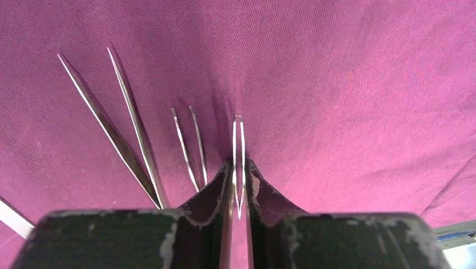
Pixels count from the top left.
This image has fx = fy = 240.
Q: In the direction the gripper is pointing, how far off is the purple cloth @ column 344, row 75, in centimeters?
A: 2.0 cm
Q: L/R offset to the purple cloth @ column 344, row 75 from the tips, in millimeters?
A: right 54 mm
